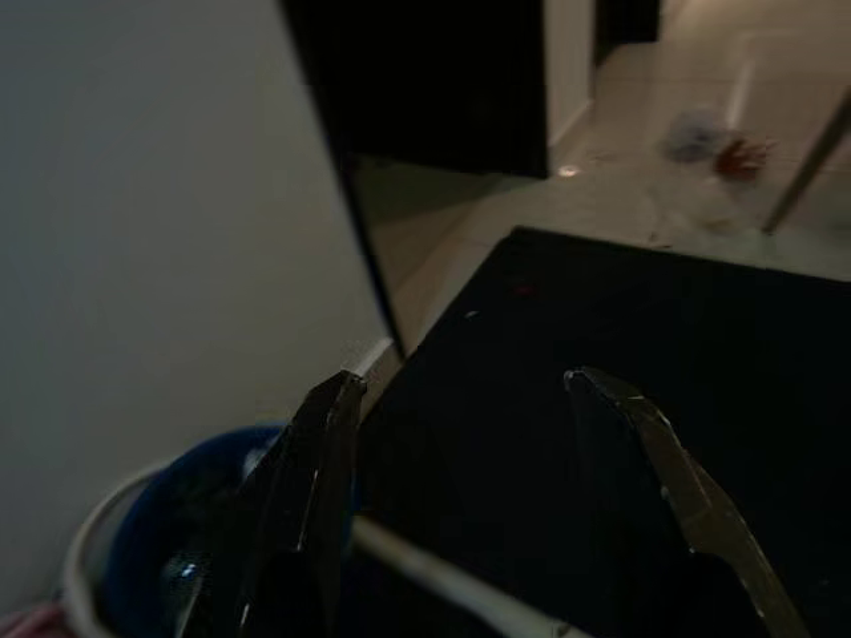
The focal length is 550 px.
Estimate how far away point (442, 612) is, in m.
0.78
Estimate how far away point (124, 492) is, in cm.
65.2
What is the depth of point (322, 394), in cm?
9.8
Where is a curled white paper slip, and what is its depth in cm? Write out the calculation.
Position in the image: (500, 610)
Edge pixels: (458, 605), (472, 577)
Size in the image = √((472 − 458)² + (605 − 577)²) = 31 px
Real size ≈ 4.4 cm
Distance = focal length × real size / size in the image = 550 × 4.4 / 31 = 78.1 cm
